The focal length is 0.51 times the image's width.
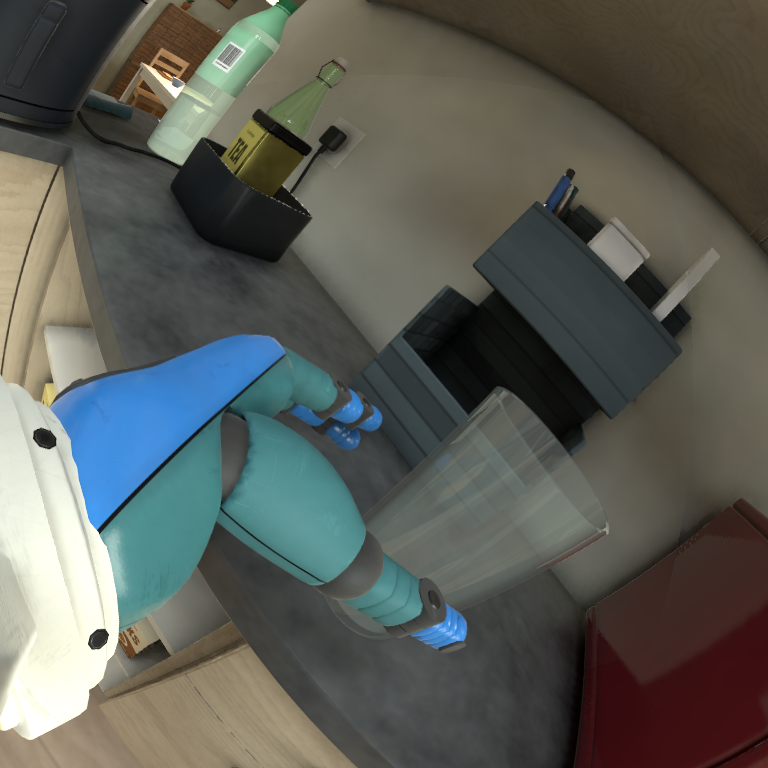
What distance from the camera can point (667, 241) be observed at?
38.5 cm

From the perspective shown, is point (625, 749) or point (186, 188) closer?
point (625, 749)

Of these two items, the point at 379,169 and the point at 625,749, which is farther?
the point at 379,169

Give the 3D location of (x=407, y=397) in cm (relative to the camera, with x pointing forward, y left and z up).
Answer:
(39.2, -2.3, -1.3)

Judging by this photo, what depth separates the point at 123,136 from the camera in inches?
17.70

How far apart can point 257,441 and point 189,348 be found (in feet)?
0.745

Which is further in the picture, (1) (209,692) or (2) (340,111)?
(2) (340,111)

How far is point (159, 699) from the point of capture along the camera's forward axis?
11.21 inches

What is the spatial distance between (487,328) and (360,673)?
412 mm

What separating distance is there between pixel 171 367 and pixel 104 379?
1.8 centimetres

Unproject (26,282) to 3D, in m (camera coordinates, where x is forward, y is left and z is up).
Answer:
(0.413, 0.548, 0.156)

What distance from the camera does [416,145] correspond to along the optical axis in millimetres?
532

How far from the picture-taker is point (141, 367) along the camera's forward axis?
0.265 ft

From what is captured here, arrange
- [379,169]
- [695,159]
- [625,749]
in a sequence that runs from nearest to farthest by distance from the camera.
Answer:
1. [625,749]
2. [695,159]
3. [379,169]

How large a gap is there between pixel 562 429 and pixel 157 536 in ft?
1.539

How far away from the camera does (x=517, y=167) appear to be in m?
0.467

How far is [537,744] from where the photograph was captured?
0.199 metres

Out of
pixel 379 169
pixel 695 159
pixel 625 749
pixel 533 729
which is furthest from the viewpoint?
pixel 379 169

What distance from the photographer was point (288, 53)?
2.141 ft

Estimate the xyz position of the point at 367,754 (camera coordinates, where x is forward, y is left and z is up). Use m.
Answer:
(0.143, 0.009, -0.196)

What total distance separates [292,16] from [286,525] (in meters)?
1.117

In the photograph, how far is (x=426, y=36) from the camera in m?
0.511

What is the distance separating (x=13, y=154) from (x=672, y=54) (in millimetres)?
742
